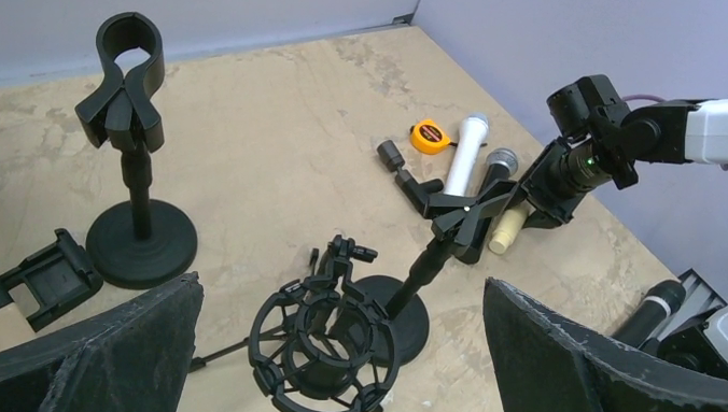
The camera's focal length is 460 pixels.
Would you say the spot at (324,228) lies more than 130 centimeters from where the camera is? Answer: No.
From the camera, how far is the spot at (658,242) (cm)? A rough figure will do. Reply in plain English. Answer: From the lens, the spot at (658,242) is about 78 centimeters away.
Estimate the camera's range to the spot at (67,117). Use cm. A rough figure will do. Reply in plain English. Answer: The z-distance from the camera to the spot at (67,117) is 58 centimeters.
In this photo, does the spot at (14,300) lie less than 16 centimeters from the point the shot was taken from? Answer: No.
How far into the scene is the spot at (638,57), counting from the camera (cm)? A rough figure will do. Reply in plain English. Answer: From the lens, the spot at (638,57) is about 72 centimeters away.
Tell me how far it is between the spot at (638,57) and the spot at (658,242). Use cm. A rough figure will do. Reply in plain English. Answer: Straight-line distance, the spot at (638,57) to the spot at (658,242): 31 centimeters.
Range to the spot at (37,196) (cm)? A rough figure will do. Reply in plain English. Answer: The distance between the lens and the spot at (37,196) is 50 centimeters.
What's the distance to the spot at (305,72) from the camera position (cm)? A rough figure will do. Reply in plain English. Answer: The range from the camera to the spot at (305,72) is 78 centimeters.
